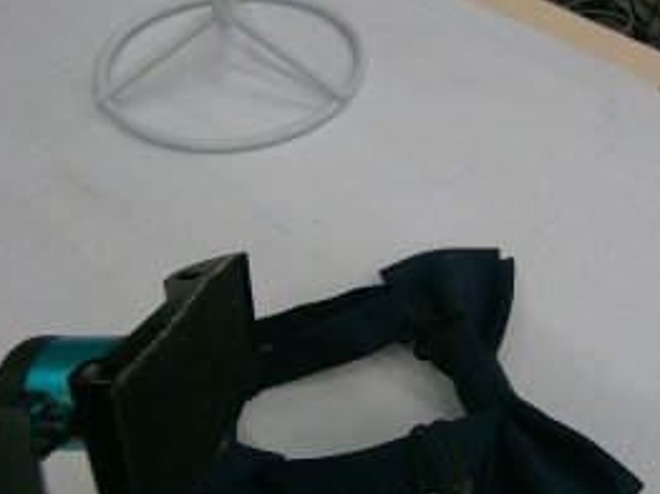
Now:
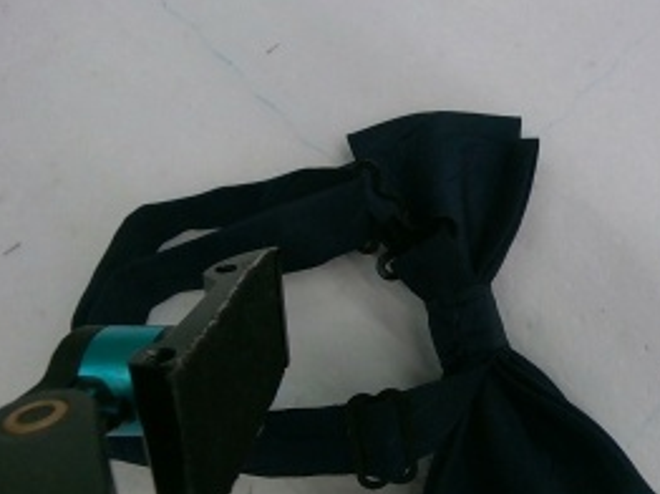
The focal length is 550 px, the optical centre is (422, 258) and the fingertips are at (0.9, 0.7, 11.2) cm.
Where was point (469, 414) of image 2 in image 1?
[496, 444]
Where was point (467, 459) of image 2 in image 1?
[500, 482]
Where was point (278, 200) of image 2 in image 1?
[342, 307]
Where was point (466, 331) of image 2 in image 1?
[484, 384]
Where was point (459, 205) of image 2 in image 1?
[465, 304]
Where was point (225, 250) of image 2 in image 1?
[304, 348]
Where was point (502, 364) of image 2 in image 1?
[514, 403]
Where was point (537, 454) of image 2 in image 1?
[551, 467]
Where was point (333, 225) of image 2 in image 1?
[381, 323]
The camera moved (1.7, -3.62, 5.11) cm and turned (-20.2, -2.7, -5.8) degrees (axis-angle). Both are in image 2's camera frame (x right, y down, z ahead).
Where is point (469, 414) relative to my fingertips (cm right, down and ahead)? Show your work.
Same point in image 1: (496, 444)
Lens distortion: small
Without the rotation = (496, 444) rotated by (20.2, 2.7, 5.8) degrees = (509, 252)
Shift in y = 252 − 414 = -162 px
Pixels from centre = 252 − 258 = -6 px
Depth = (focal length × move down − pixels from centre × move ahead) ÷ shift = (550 × (-3.62) − (-6) × 5.11) ÷ (-162) = (-1991 − (-30.66)) ÷ (-162) = -1960.34 ÷ (-162) = 12.1 cm
Right of the camera = (x − centre x) × depth ÷ focal length = (469 − 422) × 12.1 ÷ 550 = 1.0 cm
Down from the camera = (y − centre y) × depth ÷ focal length = (414 − 258) × 12.1 ÷ 550 = 3.4 cm
From the fingertips = (right, down, depth) − fingertips = (1.0, 3.4, 12.1) − (0.9, 0.7, 11.2) = (0.1, 2.7, 0.9) cm
Would the fingertips close on that exact spot? no
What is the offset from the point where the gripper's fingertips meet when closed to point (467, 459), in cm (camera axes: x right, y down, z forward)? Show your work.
Same point in image 1: (500, 482)
Lens distortion: small
Without the rotation = (500, 482) rotated by (20.2, 2.7, 5.8) degrees = (508, 285)
Shift in y = 285 − 459 = -174 px
Pixels from centre = 285 − 258 = 27 px
Depth = (focal length × move down − pixels from centre × move ahead) ÷ shift = (550 × (-3.62) − 27 × 5.11) ÷ (-174) = (-1991 − 137.97) ÷ (-174) = -2128.97 ÷ (-174) = 12.2 cm
Right of the camera = (x − centre x) × depth ÷ focal length = (467 − 422) × 12.2 ÷ 550 = 1.0 cm
Down from the camera = (y − centre y) × depth ÷ focal length = (459 − 258) × 12.2 ÷ 550 = 4.5 cm
From the fingertips = (right, down, depth) − fingertips = (1.0, 4.5, 12.2) − (0.9, 0.7, 11.2) = (0.1, 3.8, 1.0) cm
Would the fingertips close on that exact spot? no
